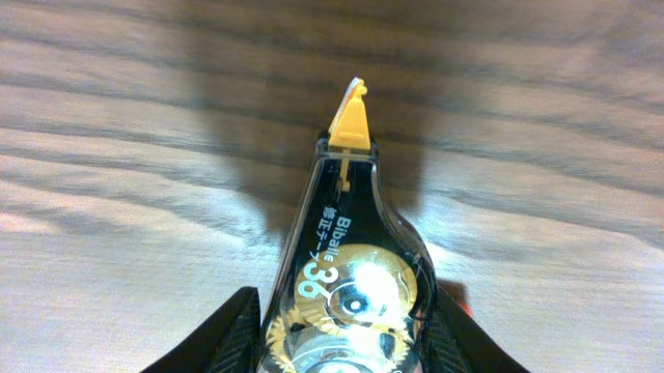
the surface at (531, 55) ↔ the surface at (405, 148) distance: 0.039 metres.
relative depth the surface at (637, 281) wrt the surface at (531, 55): 0.036 metres.
the surface at (379, 355) z distance from camera: 0.079 metres.
estimated depth of the surface at (196, 40): 0.084 metres.
the surface at (139, 233) camera distance: 0.113 metres.
